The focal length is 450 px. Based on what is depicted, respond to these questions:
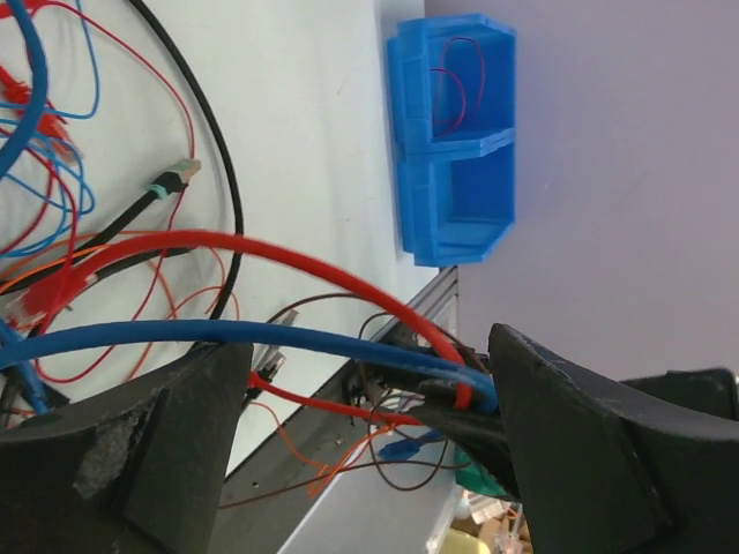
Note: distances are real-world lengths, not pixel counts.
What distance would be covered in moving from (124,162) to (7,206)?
70 millimetres

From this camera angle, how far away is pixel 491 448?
8.63 inches

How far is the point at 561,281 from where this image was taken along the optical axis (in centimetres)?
78.2

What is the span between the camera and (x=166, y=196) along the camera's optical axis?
307mm

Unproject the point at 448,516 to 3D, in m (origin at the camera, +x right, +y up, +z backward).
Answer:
(0.163, -0.512, -0.971)

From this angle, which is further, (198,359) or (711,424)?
(198,359)

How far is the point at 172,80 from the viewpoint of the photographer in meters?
0.302

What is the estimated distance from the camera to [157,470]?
85 millimetres

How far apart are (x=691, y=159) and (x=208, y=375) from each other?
0.743 meters

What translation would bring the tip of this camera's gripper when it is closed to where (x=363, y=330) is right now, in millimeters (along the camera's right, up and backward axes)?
(-11, -45, -418)

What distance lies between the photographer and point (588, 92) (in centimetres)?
66.4

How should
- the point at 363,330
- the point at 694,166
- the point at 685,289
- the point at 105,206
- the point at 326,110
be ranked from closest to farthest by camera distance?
the point at 105,206
the point at 326,110
the point at 363,330
the point at 694,166
the point at 685,289

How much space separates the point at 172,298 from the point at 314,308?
17.6 centimetres

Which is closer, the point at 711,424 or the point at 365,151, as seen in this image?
the point at 711,424

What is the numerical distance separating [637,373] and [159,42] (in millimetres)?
830

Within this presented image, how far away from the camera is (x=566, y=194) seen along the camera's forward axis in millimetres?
728

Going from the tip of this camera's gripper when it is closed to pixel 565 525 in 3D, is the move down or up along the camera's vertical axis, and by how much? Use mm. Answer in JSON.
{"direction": "down", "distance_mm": 32}

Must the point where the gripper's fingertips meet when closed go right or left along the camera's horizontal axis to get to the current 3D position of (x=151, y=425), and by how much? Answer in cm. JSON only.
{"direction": "left", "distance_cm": 3.9}

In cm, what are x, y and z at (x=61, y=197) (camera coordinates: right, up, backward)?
(-17.3, 4.6, -24.8)

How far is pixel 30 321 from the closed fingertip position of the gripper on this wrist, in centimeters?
19.5

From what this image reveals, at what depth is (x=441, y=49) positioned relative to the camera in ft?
2.230

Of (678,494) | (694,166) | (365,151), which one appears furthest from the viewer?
(694,166)

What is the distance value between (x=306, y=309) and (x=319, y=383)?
89mm

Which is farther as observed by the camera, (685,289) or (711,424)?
(685,289)

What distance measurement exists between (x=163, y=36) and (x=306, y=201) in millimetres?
189

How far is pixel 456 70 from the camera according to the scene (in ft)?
2.368

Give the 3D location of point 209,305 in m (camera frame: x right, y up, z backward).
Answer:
(-0.127, -0.019, -0.348)
